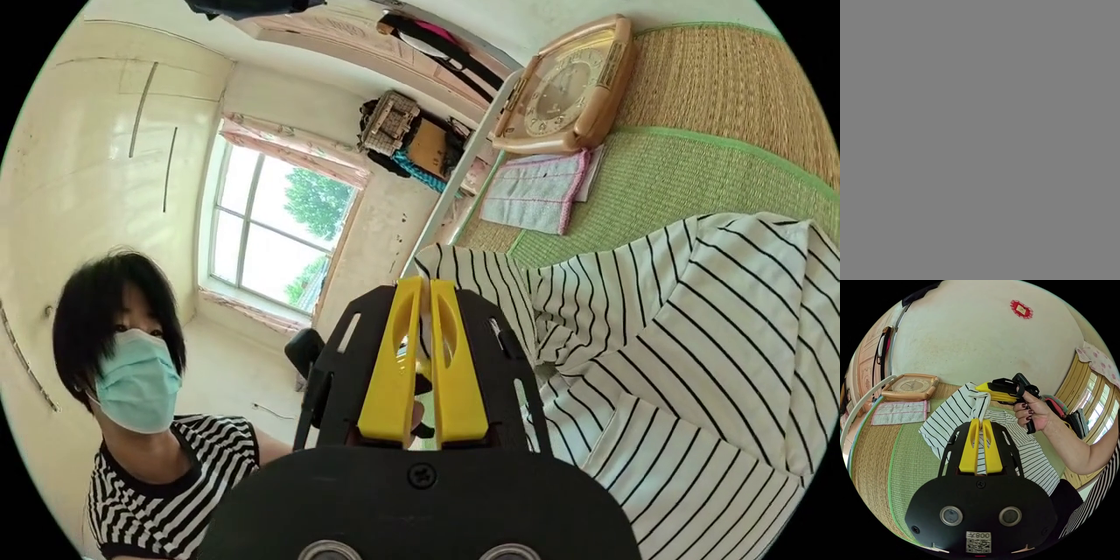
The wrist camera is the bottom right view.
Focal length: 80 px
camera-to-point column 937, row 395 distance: 71cm
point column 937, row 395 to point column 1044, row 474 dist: 118cm
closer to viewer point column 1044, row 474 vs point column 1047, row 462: point column 1044, row 474
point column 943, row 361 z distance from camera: 72cm
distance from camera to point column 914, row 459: 30cm
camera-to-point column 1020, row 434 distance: 73cm
